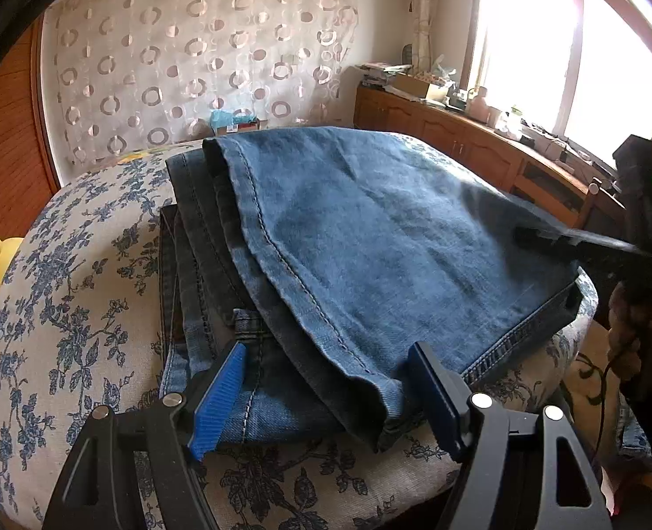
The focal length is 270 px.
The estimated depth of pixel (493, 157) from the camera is 1101 mm.
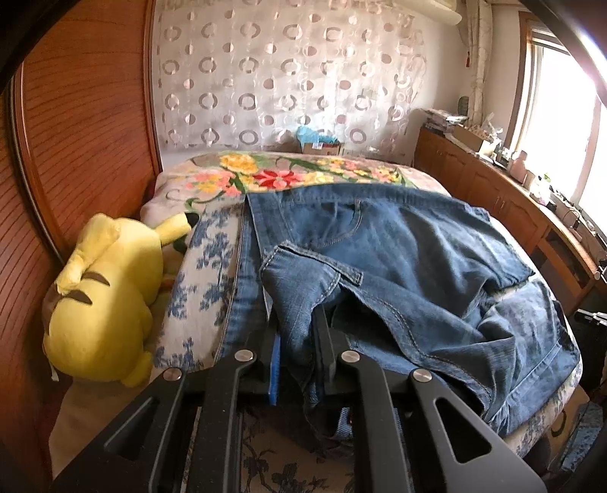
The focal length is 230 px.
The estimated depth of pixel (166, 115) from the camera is 1510 mm.
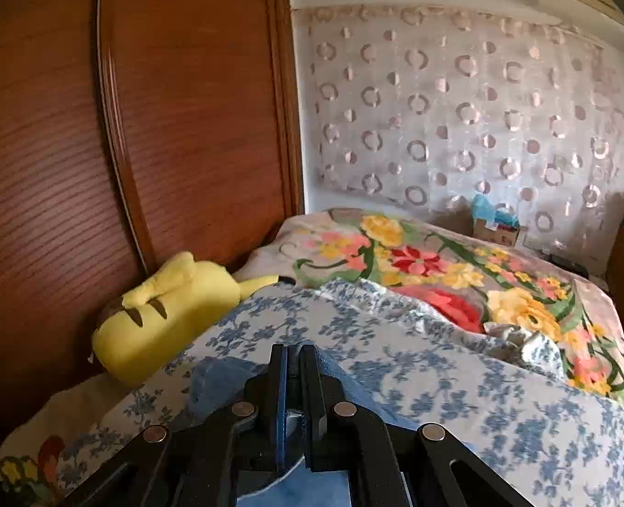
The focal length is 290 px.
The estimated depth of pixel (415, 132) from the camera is 1732 mm.
